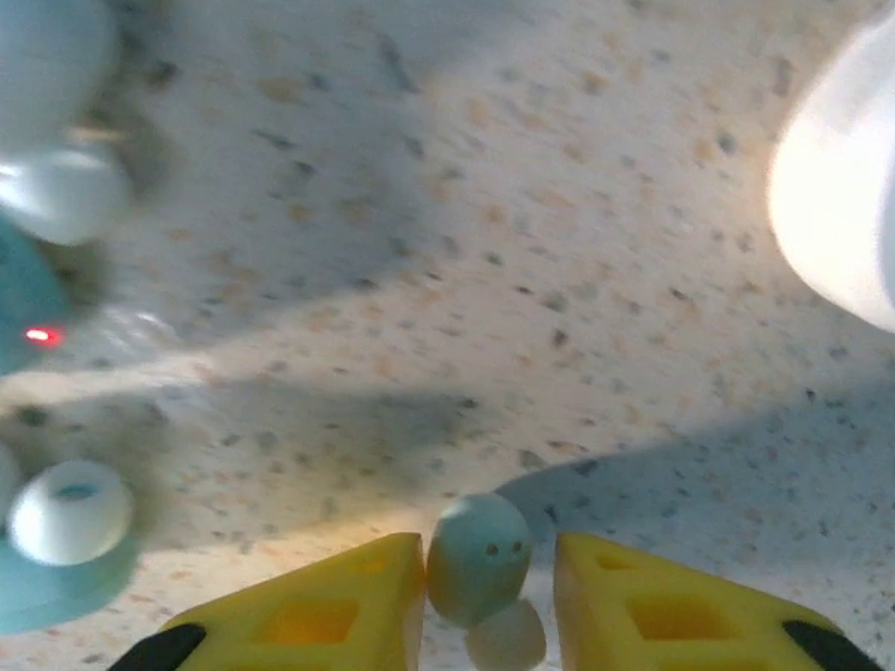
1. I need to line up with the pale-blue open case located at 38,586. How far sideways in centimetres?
Left: 5.7 centimetres.
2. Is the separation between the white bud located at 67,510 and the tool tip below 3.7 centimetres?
No.
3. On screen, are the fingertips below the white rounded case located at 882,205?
Yes.
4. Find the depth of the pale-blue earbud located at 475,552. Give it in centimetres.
8.5 centimetres.
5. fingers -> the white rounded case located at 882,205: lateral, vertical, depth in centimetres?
Right: 4.1 centimetres / up: 5.8 centimetres / back: 0.6 centimetres.
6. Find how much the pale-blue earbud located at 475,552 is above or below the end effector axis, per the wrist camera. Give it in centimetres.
Up: 0.8 centimetres.
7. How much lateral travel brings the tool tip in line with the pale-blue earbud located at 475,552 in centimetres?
Left: 0.2 centimetres.
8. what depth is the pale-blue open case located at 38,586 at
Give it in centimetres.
7.2 centimetres.
